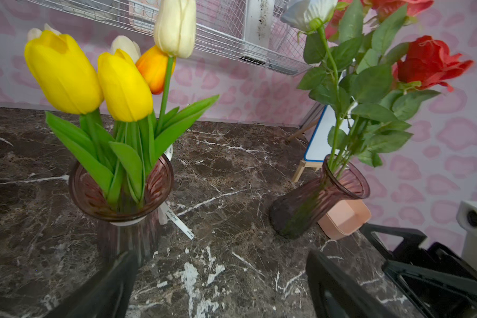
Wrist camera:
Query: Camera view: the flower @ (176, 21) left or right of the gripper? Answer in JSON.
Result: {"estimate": "left"}
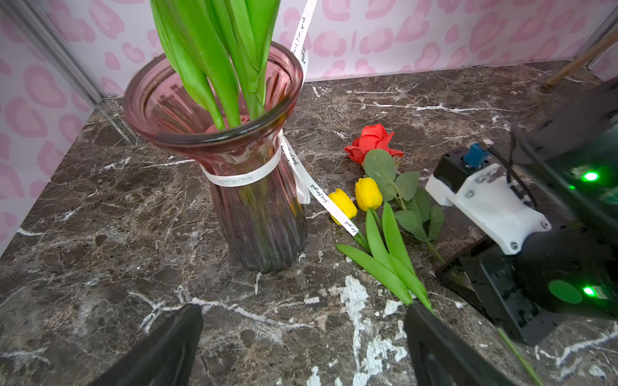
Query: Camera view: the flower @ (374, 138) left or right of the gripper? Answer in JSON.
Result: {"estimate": "right"}
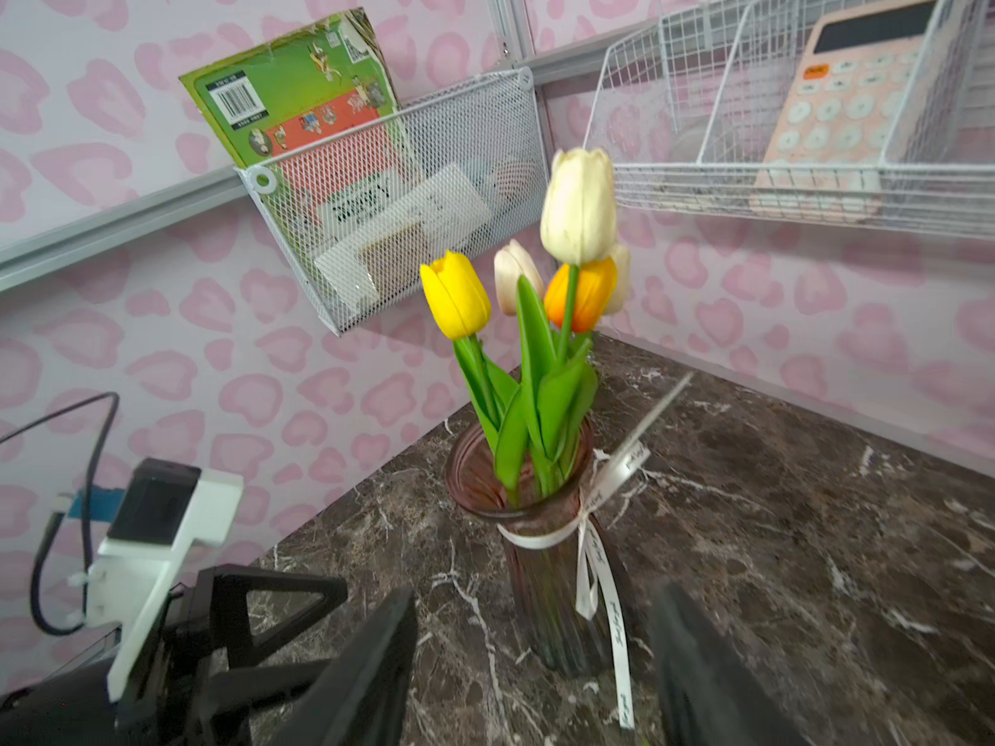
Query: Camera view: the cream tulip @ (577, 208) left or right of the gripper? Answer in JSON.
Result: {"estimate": "right"}
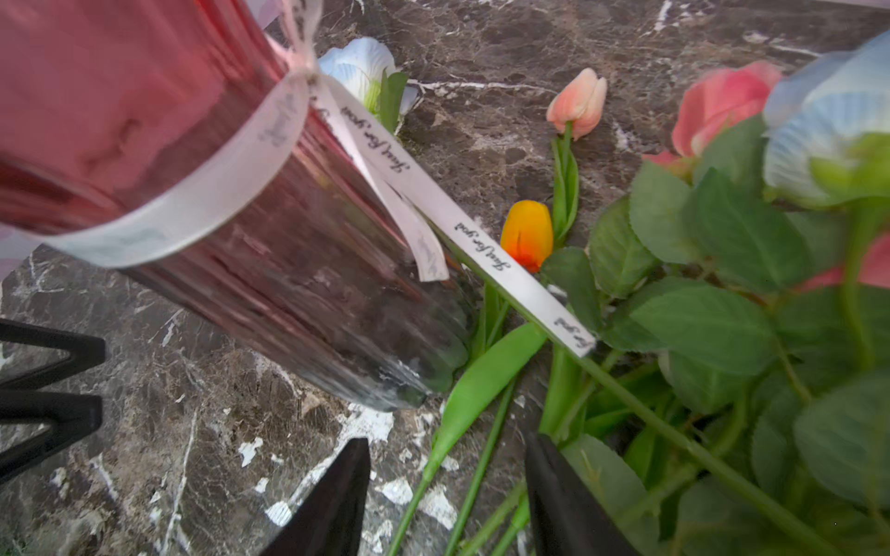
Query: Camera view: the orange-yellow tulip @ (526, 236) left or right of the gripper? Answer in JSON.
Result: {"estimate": "right"}
